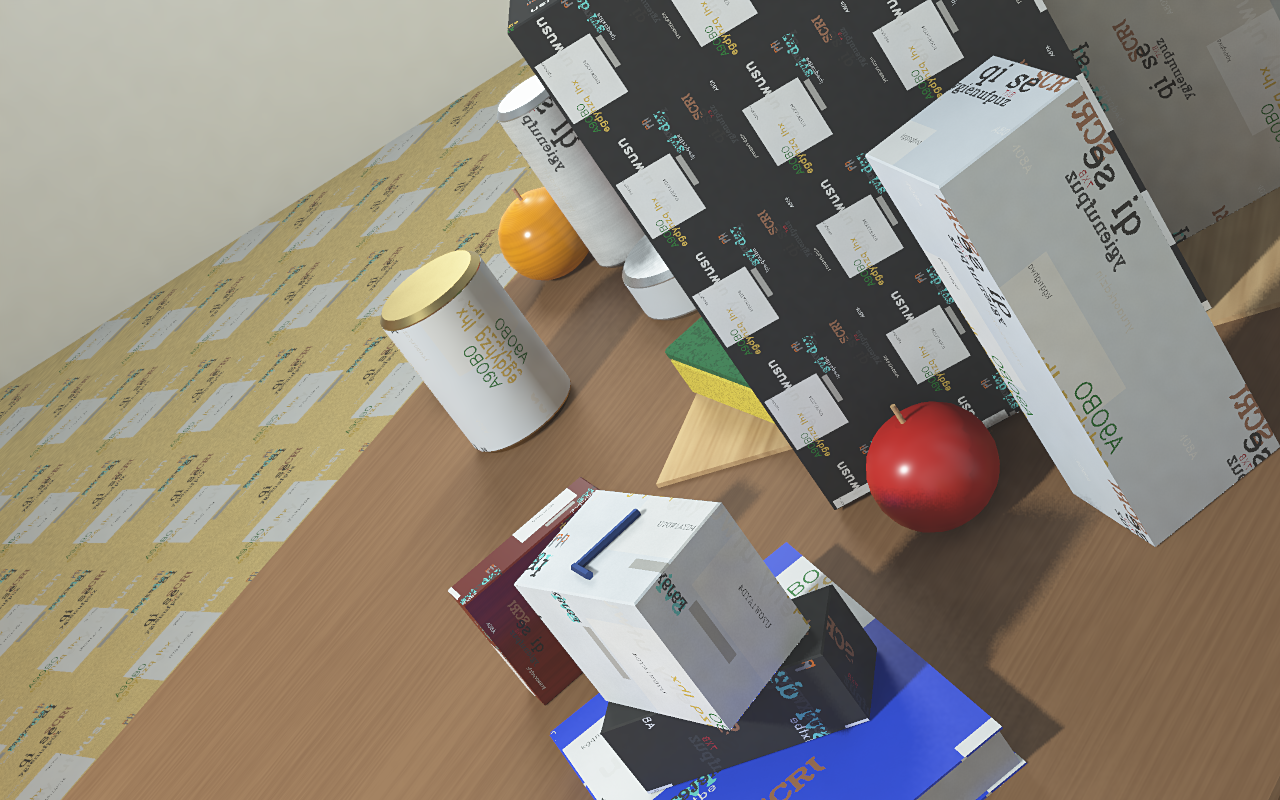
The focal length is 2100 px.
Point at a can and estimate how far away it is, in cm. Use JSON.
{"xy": [569, 173], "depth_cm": 139.1}
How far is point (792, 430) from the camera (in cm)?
101.0
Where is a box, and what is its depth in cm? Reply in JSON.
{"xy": [666, 607], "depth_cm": 81.2}
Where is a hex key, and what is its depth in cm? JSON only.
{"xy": [603, 545], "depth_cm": 84.7}
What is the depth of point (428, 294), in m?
1.27
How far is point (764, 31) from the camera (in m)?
0.91
